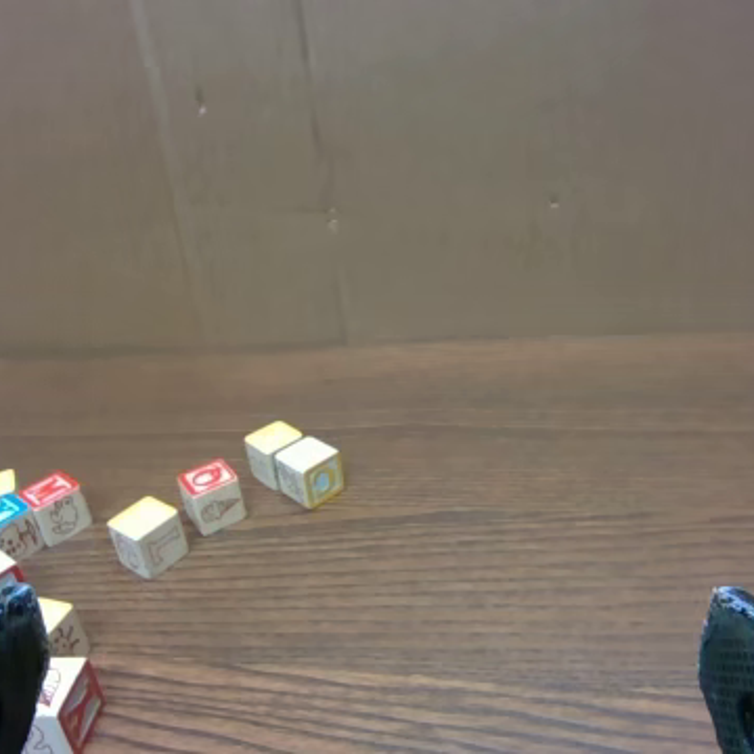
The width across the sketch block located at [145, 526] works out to 0.04 metres.
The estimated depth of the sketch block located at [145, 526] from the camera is 0.38 metres.
